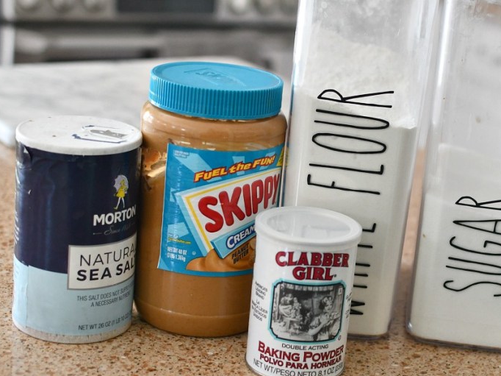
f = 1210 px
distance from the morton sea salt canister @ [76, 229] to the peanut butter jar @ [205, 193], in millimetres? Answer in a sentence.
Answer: The distance of the morton sea salt canister @ [76, 229] from the peanut butter jar @ [205, 193] is about 86 mm.
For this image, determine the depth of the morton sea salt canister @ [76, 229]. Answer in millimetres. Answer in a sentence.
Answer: The distance from the camera to the morton sea salt canister @ [76, 229] is 785 mm.
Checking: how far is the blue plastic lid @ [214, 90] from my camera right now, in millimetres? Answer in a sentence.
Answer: Relative to the camera, the blue plastic lid @ [214, 90] sits at a depth of 789 mm.
